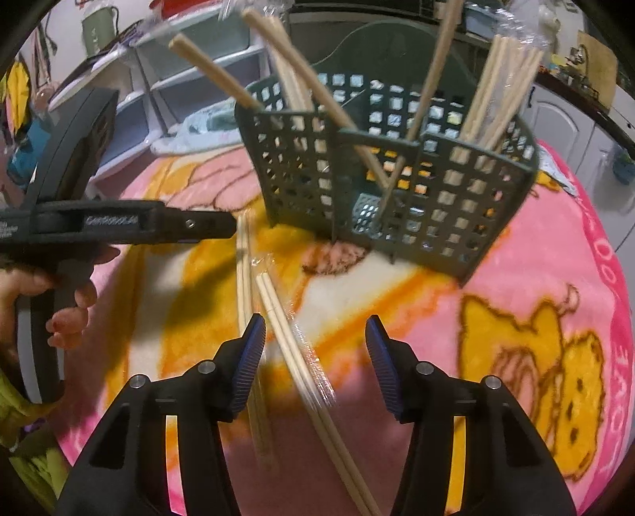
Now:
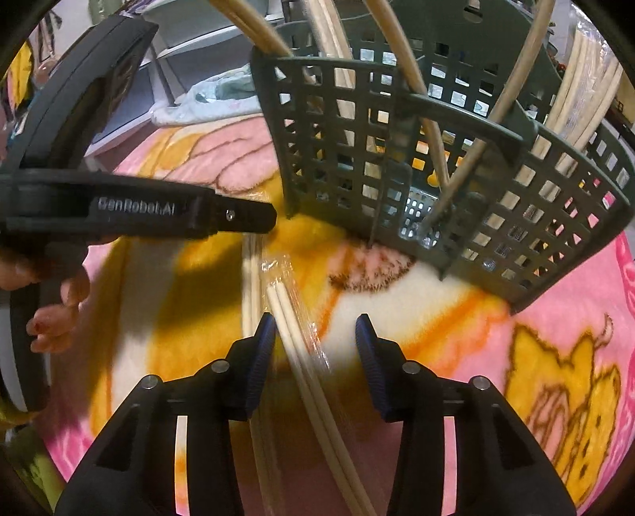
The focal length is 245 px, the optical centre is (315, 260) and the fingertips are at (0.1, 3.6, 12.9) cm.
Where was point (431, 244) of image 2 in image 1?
[379, 235]
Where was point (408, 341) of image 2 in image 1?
[365, 311]
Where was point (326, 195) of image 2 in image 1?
[297, 207]
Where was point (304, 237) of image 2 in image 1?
[283, 239]
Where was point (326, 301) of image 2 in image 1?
[299, 283]
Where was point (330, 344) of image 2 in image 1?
[303, 315]
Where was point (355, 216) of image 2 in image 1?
[320, 220]
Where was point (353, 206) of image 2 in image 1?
[317, 213]
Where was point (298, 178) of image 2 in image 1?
[276, 196]
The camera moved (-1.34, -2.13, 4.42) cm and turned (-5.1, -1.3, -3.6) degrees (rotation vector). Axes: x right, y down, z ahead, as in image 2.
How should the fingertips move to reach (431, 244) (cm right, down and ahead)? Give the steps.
Same point in image 1: (379, 235)
Lens distortion: too large to triangulate
Depth by eye ≈ 12.8 cm
Right of the camera ≈ 6.7 cm
Down from the camera ≈ -0.9 cm
From the fingertips = (right, down, depth) − fingertips = (6.7, -0.9, 12.8) − (0.1, 3.6, 12.9) = (6.6, -4.5, -0.1) cm
Would closing now pinch that exact spot? no
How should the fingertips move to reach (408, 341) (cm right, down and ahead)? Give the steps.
Same point in image 1: (365, 311)
Lens distortion: too large to triangulate
Depth by eye ≈ 11.6 cm
Right of the camera ≈ 4.8 cm
Down from the camera ≈ 4.2 cm
From the fingertips = (right, down, depth) − fingertips = (4.8, 4.2, 11.6) − (0.1, 3.6, 12.9) = (4.7, 0.6, -1.3) cm
Would closing now pinch that exact spot? maybe
